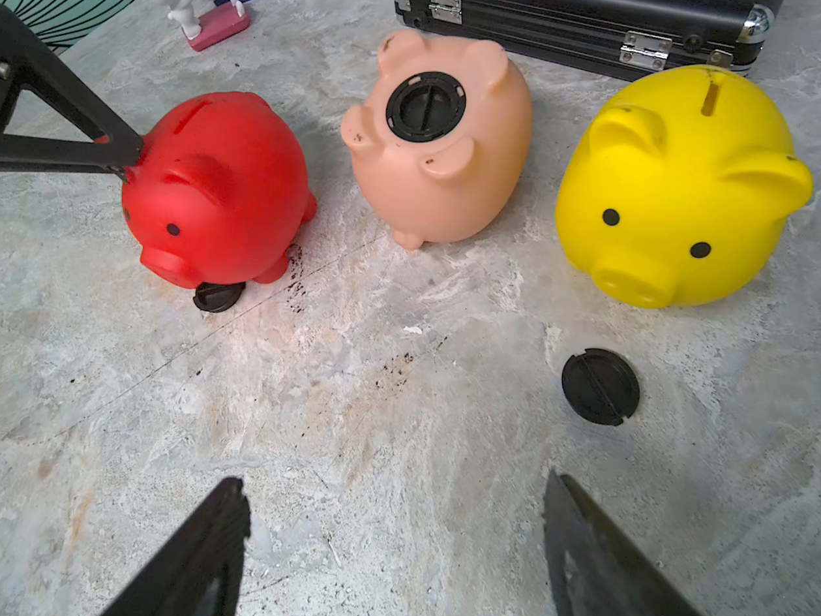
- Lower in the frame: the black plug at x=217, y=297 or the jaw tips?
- the jaw tips
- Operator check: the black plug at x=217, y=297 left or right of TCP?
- left
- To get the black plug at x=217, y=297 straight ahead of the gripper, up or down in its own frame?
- down
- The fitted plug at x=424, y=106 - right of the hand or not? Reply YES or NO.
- YES
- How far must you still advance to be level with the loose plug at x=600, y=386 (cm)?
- 11.9 centimeters
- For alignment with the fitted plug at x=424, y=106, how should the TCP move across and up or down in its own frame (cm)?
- right by 2.1 centimeters, then up by 4.5 centimeters
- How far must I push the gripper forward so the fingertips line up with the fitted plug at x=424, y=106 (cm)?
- 18.5 centimeters
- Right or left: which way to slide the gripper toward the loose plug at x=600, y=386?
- right
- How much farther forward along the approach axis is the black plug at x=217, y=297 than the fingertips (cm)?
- 19.7 centimeters
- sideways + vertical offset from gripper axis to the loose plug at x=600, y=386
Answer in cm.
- right by 11.5 centimeters, then down by 8.0 centimeters
